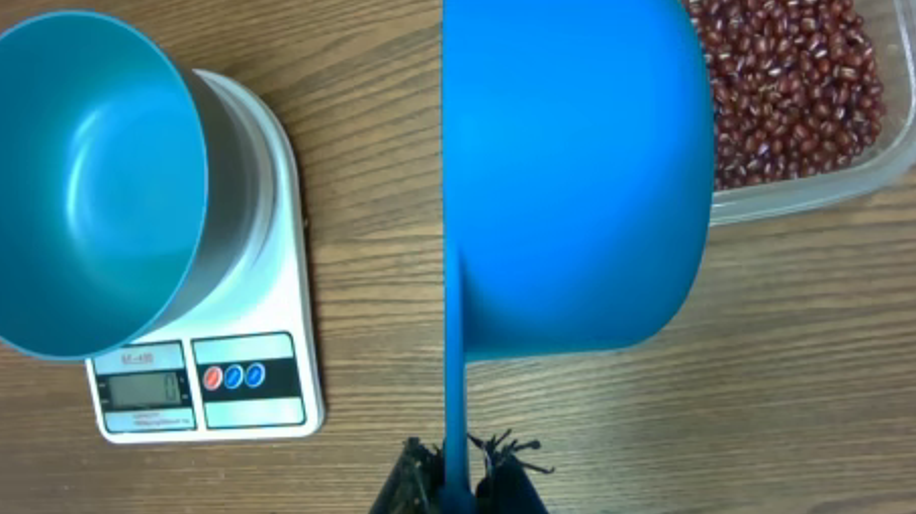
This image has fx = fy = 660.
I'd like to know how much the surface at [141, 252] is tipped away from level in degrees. 9
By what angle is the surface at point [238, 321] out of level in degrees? 7
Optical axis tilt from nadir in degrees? 16
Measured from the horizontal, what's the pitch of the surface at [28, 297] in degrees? 73
